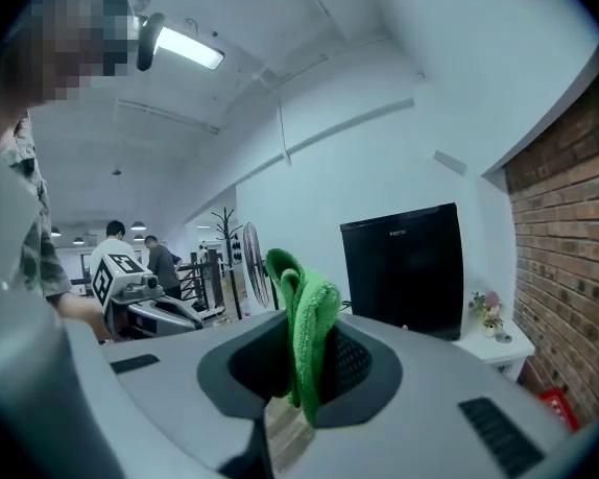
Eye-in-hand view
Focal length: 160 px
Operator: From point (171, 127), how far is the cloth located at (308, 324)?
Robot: roughly 371.7 cm
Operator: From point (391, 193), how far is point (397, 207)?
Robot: roughly 10.7 cm
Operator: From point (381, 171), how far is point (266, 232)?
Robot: roughly 130.6 cm
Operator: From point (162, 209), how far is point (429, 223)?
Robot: roughly 622.7 cm
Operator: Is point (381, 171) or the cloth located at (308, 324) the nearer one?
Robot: It looks like the cloth located at (308, 324) is nearer.
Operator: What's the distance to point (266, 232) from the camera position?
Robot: 178.3 cm.
